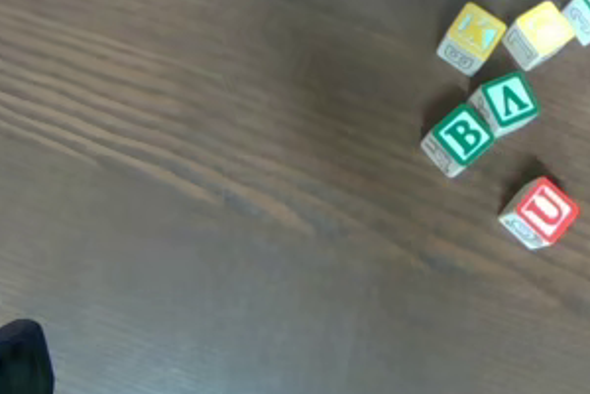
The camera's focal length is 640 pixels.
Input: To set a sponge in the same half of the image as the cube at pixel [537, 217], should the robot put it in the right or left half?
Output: right
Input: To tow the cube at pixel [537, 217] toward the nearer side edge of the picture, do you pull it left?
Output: no
